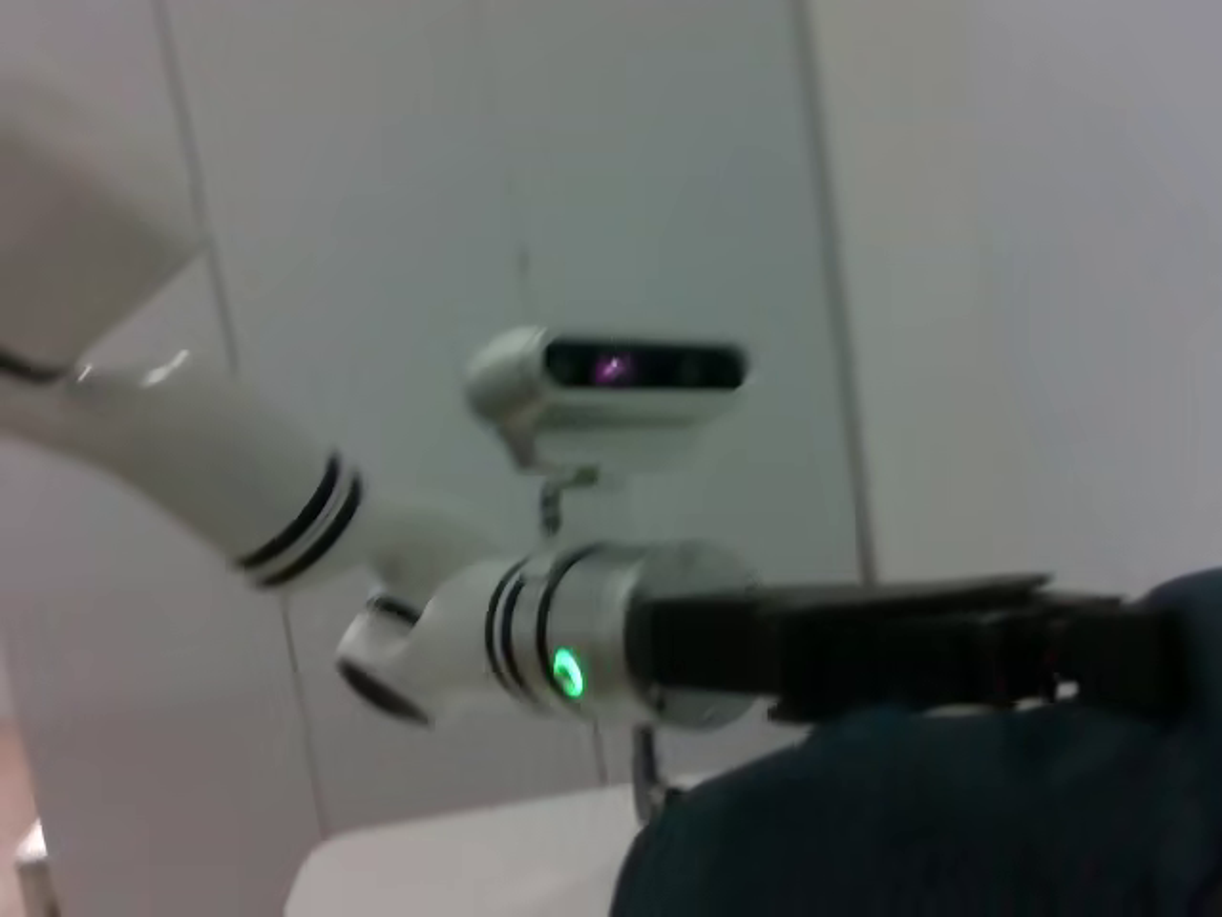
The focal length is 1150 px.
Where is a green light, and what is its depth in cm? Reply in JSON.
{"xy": [568, 669], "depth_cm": 35.9}
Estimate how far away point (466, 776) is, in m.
1.544
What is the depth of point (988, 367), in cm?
102.0
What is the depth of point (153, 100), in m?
1.415
